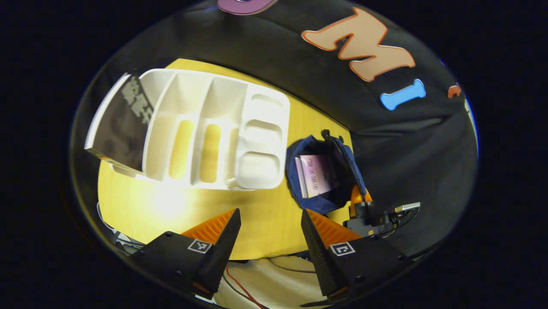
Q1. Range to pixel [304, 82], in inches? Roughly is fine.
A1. 18 inches

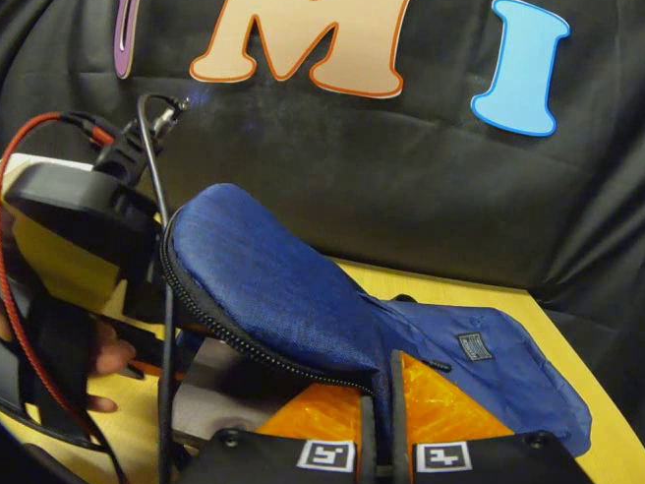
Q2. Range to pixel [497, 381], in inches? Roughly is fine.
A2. 11 inches

